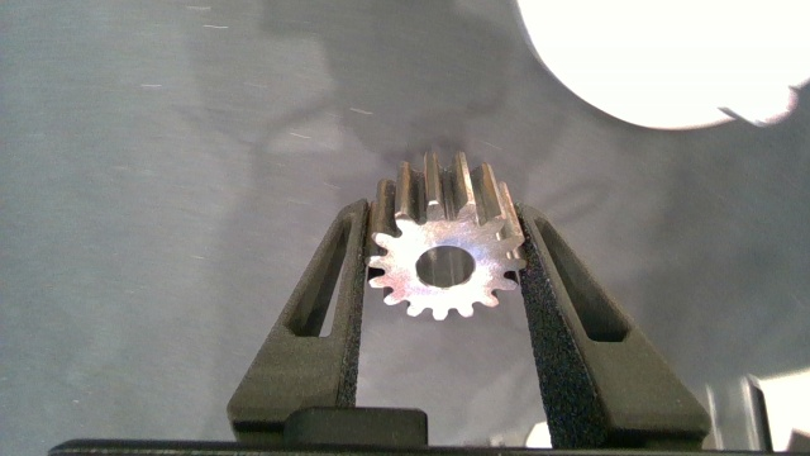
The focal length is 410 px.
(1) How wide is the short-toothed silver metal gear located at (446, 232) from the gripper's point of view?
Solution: Best guess: 3.7 centimeters.
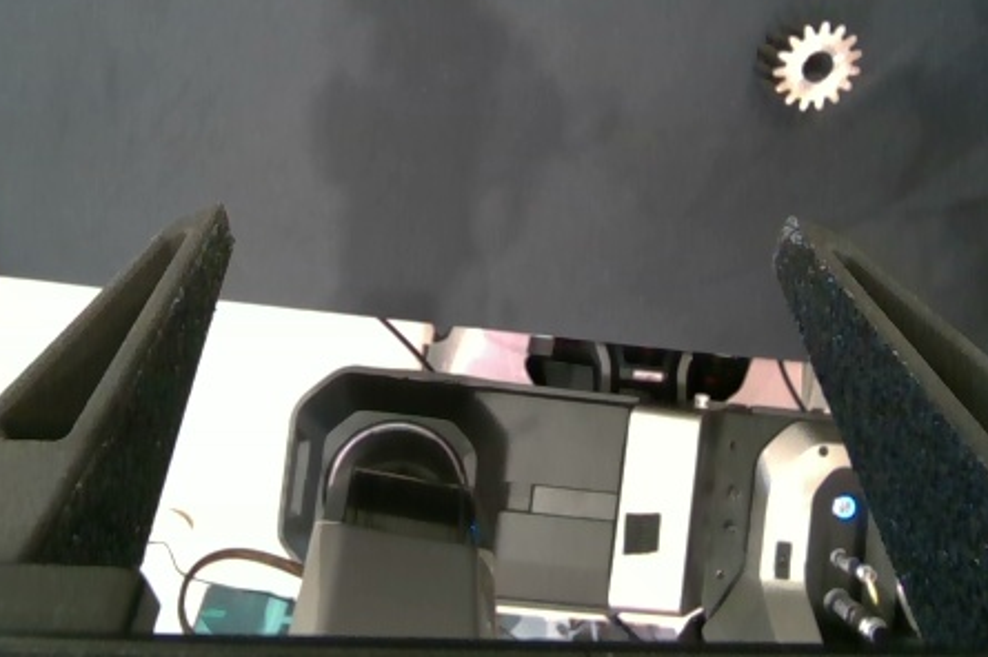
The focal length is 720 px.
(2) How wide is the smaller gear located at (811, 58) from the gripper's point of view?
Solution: Best guess: 4.0 centimeters.
